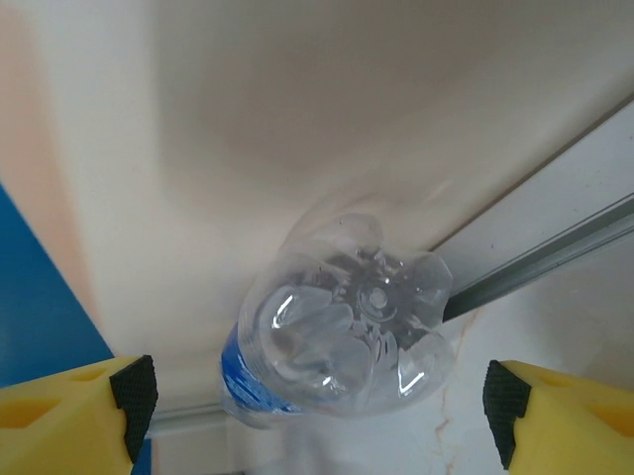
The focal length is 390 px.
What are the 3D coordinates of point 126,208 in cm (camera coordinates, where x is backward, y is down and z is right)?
(-10.5, -0.8, -5.1)

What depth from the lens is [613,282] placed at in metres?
0.08

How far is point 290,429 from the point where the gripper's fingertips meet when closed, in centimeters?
24.6

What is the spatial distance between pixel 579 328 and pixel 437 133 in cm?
5.6

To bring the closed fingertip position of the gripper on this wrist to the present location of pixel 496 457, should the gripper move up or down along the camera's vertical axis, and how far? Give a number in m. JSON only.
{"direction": "down", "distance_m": 0.030}

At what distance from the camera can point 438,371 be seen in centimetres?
13.3

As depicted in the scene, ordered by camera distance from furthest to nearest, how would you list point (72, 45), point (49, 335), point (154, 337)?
point (154, 337)
point (49, 335)
point (72, 45)

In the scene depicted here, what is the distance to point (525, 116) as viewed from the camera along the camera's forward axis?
9.2cm

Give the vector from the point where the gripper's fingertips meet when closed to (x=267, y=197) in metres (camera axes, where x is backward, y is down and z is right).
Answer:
(-0.017, -0.045, -0.015)

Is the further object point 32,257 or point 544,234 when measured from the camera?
point 32,257

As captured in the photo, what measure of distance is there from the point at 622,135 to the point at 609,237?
0.02m

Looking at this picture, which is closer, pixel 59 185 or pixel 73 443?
pixel 73 443

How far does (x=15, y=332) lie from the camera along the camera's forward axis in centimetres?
18.2

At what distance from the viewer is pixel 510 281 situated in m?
0.11

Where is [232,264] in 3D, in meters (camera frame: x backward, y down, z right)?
(-0.150, 0.011, -0.032)

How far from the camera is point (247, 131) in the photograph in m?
0.09

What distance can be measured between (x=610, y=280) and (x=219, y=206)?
0.316 ft

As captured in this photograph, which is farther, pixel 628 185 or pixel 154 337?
pixel 154 337

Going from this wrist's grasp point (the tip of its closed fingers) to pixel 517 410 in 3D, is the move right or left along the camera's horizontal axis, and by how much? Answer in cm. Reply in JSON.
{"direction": "right", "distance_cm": 4.1}

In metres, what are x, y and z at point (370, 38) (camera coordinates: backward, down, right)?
(-0.069, -0.035, 0.010)

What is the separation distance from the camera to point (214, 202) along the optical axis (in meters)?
0.11

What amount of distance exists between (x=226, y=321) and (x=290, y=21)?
0.18m

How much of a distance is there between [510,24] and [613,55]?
27 mm

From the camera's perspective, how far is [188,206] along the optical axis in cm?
10.9

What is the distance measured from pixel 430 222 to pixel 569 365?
2.38 inches

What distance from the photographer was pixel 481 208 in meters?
0.13

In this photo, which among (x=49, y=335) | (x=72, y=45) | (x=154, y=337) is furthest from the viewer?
(x=154, y=337)
